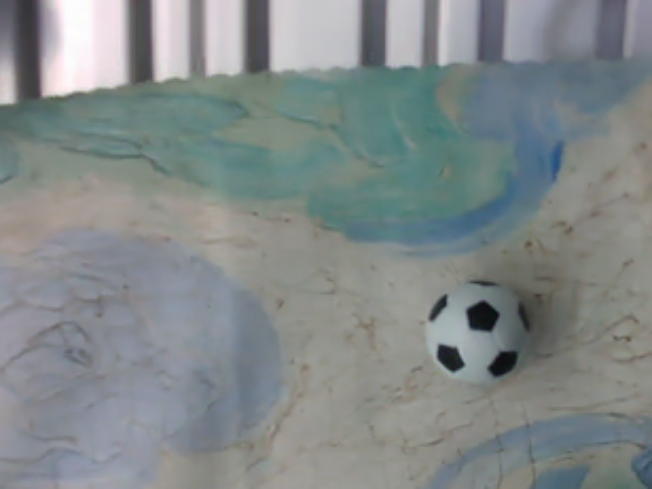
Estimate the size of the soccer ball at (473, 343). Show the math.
Real span ≈ 3.2 cm
Edge pixels: (462, 380), (491, 284)
Span in the image = sqrt((491 - 462)^2 + (380 - 284)^2) = 100 px
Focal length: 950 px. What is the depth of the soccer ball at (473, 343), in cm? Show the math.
Distance from the camera = focal length * real span / span in the image = 950 * 3.2 / 100 = 30.4 cm
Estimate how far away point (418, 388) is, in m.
0.337
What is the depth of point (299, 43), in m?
0.321
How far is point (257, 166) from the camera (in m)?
0.326
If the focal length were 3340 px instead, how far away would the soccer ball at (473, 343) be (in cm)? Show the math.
Distance from the camera = focal length * real span / span in the image = 3340 * 3.2 / 100 = 106.9 cm
